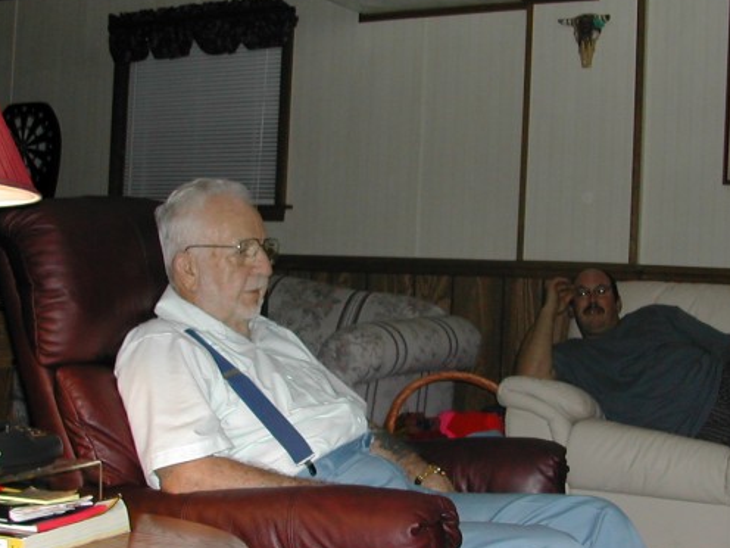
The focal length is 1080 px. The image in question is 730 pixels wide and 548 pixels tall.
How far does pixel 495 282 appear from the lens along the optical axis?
513cm

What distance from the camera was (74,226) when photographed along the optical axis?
2086 millimetres

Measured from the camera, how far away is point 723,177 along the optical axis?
4686 millimetres

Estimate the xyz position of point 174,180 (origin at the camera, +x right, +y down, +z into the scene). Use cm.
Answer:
(-107, -53, 608)

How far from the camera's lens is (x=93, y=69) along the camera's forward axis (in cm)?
639

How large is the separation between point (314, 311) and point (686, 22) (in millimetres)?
2111

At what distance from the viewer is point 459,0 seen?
511 centimetres

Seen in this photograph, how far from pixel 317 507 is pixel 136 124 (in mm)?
4910

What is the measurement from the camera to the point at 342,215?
18.2ft

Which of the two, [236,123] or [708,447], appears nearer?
[708,447]

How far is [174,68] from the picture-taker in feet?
20.0

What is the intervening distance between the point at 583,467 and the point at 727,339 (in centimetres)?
77

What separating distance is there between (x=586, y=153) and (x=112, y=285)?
3.22 m

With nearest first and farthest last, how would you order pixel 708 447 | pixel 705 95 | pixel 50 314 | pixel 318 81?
pixel 50 314, pixel 708 447, pixel 705 95, pixel 318 81

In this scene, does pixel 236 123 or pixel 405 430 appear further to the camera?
pixel 236 123

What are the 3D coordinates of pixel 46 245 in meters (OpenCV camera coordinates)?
(-0.59, -0.05, 2.02)

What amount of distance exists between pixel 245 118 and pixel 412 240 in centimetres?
123

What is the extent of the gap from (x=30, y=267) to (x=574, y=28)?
11.5ft

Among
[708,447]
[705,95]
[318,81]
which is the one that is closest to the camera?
[708,447]

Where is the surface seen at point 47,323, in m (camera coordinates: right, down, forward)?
(-0.58, 0.09, 1.99)

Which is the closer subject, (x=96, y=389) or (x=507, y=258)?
(x=96, y=389)

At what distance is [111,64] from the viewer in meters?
6.33

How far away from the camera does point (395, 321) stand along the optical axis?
14.0 feet
